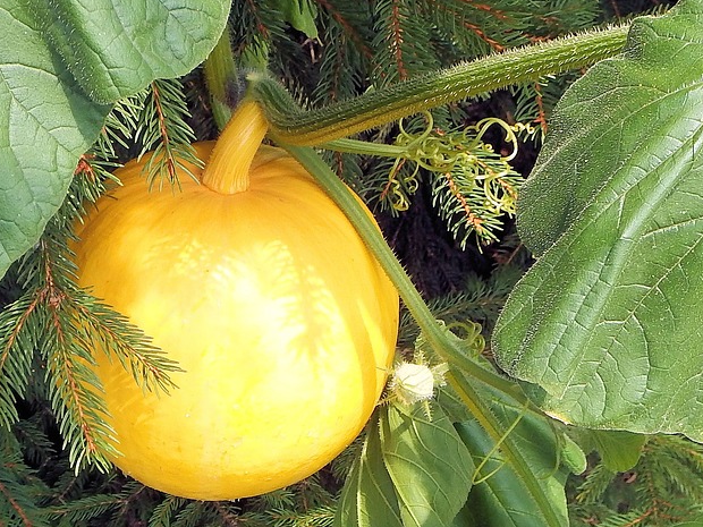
### Work out how far the hairy vine stem at <432, 87> is from the camera's viewpoint. (in centimetres) A rough figure will do. Digits only.
77

### What's the length of the vector from the yellow pumpkin at <239, 319> to the hairy vine stem at <432, 87> (centimetres)? A rough figure will do. Digits only.
16

### Measure how far the point at <75, 27> and the pumpkin stem at <236, 149> are from each other. (in centimetres) A rough figure will do. Digits only.
18

### Give the depth of the yellow pumpkin at <239, 319> relative to the camera. (in centimetres) A rough figure will do. Digits only.
82

### how far away is the point at <81, 96> from the point at <35, 329>
(in centimetres) A rough figure will do. Digits only.
17

### From the camera's viewpoint, is the pumpkin stem at <236, 149> closer in than the point at <81, 96>? Yes or no?
No.

### Is the point at <75, 27> farther from the camera than the point at <35, 329>? Yes or no?
No.

### How far away does the point at <73, 132> sit from the point where this was shot (centimetres)? A rough figure will do. Digits only.
69

